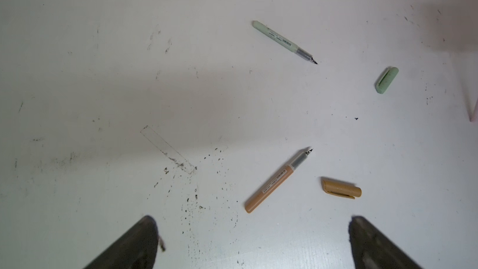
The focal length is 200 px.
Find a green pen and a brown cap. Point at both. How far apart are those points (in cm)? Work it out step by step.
Green pen: at (280, 39), depth ≈ 32.0 cm
Brown cap: at (341, 188), depth ≈ 27.4 cm
Gap across the image ≈ 22.7 cm
Depth gap = 32.0 - 27.4 = 4.6 cm
Total distance = √(gap across the image² + depth gap²) = √(22.7² + 4.6²) = 23.2 cm
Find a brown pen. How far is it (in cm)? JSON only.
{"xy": [275, 182], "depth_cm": 26.7}
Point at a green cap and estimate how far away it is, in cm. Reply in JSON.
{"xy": [387, 79], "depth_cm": 33.9}
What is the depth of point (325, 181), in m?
0.274
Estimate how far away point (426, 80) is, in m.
0.366
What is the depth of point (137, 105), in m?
0.261
